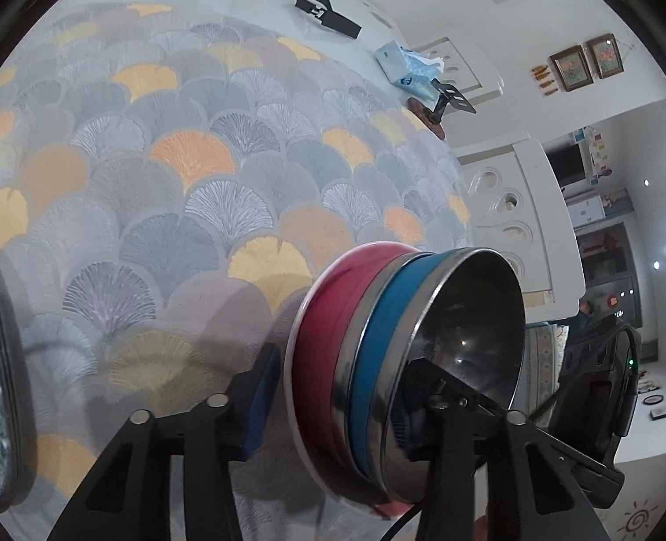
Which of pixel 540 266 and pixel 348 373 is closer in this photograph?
pixel 348 373

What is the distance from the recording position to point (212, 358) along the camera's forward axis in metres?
0.128

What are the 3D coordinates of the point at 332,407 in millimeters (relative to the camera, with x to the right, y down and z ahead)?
(0, 53, 95)

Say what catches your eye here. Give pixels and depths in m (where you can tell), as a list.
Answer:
- patterned tablecloth (198, 197): 0.143 m
- small stand (444, 101): 0.372 m
- red bowl (325, 338)
- tissue pack (407, 70): 0.345 m

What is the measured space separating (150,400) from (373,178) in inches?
9.66

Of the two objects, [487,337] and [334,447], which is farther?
[487,337]

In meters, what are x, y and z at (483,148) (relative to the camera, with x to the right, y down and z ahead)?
(0.305, -0.249, 0.444)

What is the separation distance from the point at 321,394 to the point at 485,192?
49.2cm

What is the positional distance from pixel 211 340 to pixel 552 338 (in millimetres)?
2037

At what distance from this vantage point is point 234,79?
176 mm

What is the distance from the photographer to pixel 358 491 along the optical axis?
0.095m

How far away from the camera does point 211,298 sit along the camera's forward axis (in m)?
0.136

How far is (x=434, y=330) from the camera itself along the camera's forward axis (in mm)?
154

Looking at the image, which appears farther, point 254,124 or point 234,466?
point 254,124

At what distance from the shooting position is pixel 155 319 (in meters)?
0.114

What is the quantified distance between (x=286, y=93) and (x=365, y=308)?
0.213 metres

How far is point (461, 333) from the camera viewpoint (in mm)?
151

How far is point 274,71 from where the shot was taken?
204mm
